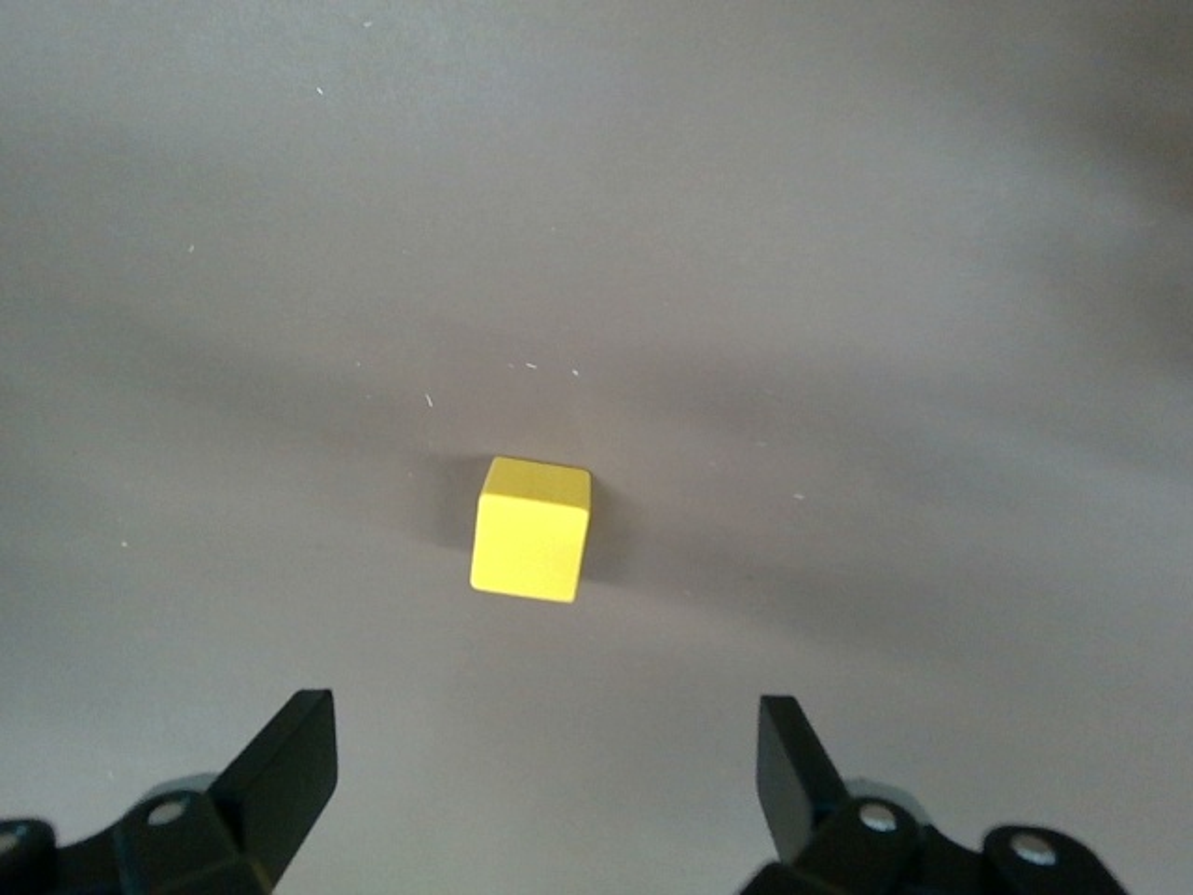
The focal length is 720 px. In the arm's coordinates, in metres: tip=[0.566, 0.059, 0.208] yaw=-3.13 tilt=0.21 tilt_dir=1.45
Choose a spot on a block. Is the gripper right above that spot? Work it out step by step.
Block: at (535, 504)
Going straight down, the gripper lands at: (586, 436)
Offset right in the image ≈ -0.021 m
Offset up in the image ≈ -0.018 m
Image right, in the arm's axes = (cos(yaw), sin(yaw)) = (cos(-3.13), sin(-3.13)) = (-1.000, -0.012)
Image up, in the arm's axes = (-sin(yaw), cos(yaw)) = (0.012, -1.000)
Move = offset right · image right + offset up · image up = -0.021 · (-1.000, -0.012) + (-0.018) · (0.012, -1.000) = (0.021, 0.018) m
Goal = tip + move = (0.566, 0.059) + (0.021, 0.018) = (0.587, 0.077) m
Distance to move = √(0.021² + 0.018²) = 0.028 m
Lined up (within 0.02 m)? 0.028 ≥ 0.02, so no
